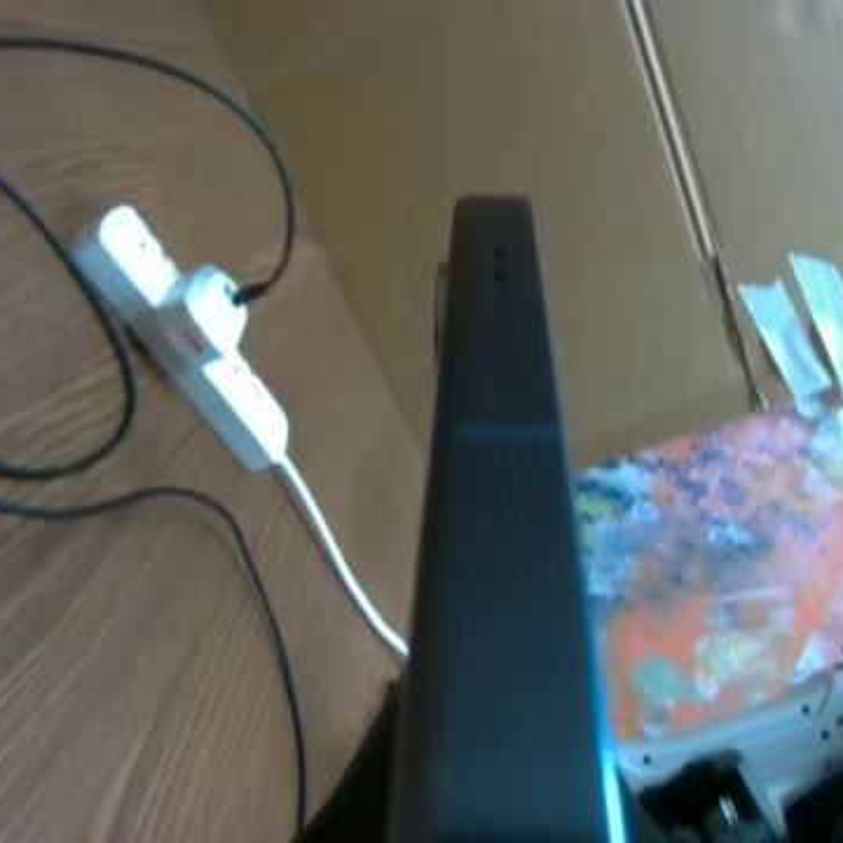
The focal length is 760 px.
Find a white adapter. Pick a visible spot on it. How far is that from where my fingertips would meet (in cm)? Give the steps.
Where the fingertips would meet: at (488, 692), depth ≈ 9.5 cm
White adapter: at (179, 312), depth ≈ 48.1 cm
Ahead = object depth - fingertip depth = 48.1 - 9.5 = 38.6 cm
Right of the fingertips ≈ -20.0 cm
Down from the fingertips ≈ -10.4 cm
Distance = √(ahead² + right² + down²) = √(38.6² + (-20.0)² + (-10.4)²) = 44.7 cm
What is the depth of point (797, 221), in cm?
91.0
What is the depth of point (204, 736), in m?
0.422
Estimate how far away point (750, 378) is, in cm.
99.3
